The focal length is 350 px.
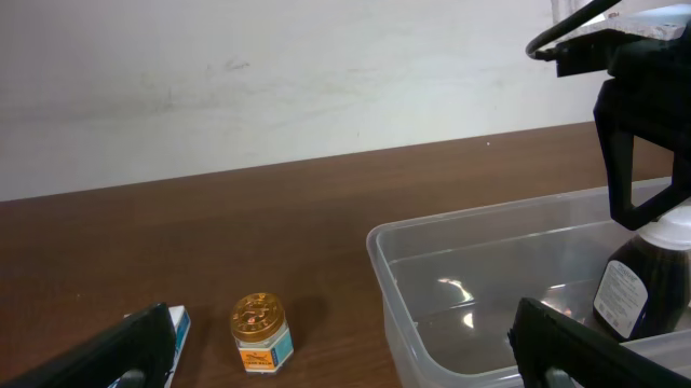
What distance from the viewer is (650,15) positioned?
0.187 m

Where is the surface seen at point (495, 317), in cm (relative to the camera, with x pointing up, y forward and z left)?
(-10.5, 29.9, -12.7)

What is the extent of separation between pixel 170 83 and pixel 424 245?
18.49 inches

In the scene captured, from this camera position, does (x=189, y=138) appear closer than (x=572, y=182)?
No

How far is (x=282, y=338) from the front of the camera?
26.0 centimetres

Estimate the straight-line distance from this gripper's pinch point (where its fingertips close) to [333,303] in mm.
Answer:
243

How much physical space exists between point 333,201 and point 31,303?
34.8 centimetres

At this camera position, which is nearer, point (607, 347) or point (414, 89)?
point (607, 347)

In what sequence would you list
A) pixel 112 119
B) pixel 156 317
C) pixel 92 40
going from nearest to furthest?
pixel 156 317, pixel 92 40, pixel 112 119

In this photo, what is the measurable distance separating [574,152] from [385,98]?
1.083 feet

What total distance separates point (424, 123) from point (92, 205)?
0.561m

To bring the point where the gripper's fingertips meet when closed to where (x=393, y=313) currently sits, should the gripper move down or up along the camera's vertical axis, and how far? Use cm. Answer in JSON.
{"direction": "down", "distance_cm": 3.1}

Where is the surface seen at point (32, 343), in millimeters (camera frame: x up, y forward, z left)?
(-132, 309, 279)

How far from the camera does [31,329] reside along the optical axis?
0.323m

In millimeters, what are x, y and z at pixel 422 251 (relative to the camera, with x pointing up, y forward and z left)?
(-44, 271, -59)

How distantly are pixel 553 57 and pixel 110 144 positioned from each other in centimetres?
60.7

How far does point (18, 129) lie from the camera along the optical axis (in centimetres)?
52.1

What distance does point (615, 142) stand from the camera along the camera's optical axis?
0.632 ft

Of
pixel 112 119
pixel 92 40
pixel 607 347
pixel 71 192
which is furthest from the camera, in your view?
pixel 71 192

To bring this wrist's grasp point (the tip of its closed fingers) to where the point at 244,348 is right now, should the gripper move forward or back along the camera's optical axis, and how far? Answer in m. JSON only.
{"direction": "forward", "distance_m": 0.156}

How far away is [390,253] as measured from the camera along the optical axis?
0.866 ft

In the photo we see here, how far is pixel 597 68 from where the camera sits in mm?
214

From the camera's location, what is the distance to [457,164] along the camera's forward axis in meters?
0.572

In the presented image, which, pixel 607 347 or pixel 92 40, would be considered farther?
pixel 92 40

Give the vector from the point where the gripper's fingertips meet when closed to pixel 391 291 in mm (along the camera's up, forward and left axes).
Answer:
(-23, 109, -27)

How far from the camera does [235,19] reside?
0.509 meters

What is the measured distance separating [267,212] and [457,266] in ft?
0.912
